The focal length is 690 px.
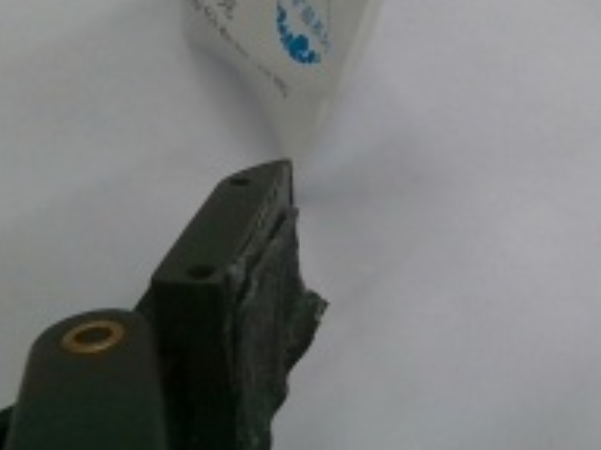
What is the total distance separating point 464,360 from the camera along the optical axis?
154mm

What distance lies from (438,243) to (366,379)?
0.039 meters

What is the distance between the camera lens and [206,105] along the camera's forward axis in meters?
0.170

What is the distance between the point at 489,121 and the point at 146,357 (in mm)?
141

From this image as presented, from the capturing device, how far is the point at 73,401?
65 mm

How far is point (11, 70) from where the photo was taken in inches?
6.48

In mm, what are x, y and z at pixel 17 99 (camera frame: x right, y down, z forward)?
(-62, -28, 162)

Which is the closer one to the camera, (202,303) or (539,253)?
(202,303)

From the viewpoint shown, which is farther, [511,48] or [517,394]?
[511,48]

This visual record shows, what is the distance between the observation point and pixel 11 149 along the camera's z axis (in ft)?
0.513

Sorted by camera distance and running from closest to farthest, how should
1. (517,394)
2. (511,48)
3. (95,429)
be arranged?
(95,429) → (517,394) → (511,48)

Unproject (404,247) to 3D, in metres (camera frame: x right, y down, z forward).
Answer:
(0.025, 0.005, 0.164)

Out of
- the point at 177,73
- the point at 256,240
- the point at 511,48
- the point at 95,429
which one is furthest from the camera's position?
the point at 511,48

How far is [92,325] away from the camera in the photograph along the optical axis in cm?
7.6

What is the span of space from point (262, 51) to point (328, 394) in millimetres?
75

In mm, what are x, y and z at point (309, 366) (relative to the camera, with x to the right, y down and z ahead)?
(3, 30, 147)

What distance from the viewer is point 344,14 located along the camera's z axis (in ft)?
0.402

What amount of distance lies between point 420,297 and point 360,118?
0.165 feet

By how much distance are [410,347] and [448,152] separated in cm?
5.5

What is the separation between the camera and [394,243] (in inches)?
6.43

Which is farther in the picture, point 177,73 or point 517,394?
point 177,73

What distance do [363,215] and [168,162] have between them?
47 mm

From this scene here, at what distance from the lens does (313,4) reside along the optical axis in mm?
129
